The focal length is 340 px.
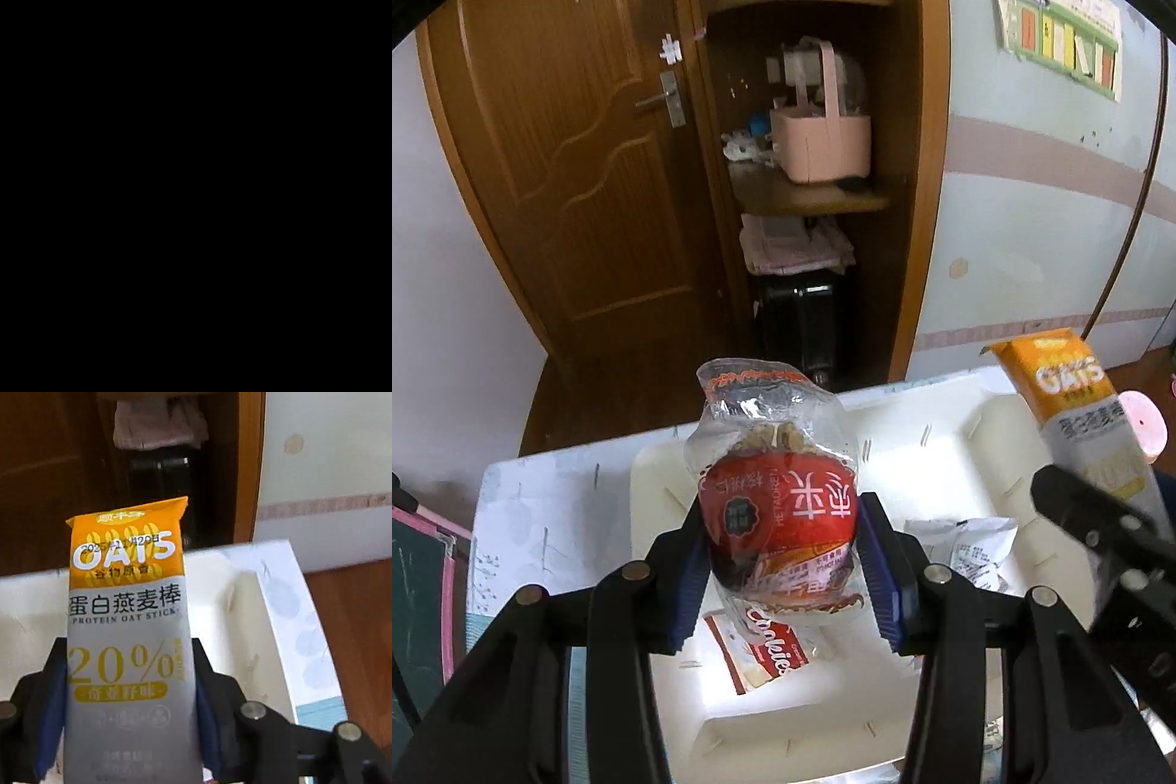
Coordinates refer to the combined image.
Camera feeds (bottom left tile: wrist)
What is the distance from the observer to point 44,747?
67 mm

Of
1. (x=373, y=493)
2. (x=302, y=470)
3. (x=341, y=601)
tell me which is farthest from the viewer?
(x=341, y=601)

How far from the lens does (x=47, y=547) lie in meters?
1.247

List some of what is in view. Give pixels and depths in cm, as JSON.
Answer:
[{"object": "orange-and-grey protein oat stick", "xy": [126, 621], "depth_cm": 10.5}]

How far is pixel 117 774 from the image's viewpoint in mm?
84

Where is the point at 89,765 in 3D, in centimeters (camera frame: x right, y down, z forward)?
(-2.9, 5.3, 8.5)

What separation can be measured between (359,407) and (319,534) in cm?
43.5

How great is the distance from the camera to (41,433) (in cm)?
115.3

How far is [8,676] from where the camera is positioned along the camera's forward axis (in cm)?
30.4

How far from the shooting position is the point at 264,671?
26.5cm

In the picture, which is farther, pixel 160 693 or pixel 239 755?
pixel 160 693

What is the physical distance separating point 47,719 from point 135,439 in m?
0.935

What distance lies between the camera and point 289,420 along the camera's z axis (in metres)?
0.639

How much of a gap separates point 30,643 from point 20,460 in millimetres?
1243

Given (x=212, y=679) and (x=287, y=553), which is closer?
(x=212, y=679)

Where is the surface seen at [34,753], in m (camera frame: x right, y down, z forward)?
(-0.034, 0.039, 0.063)

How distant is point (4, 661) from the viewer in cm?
31.0

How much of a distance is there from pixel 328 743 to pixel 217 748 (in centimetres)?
3.1
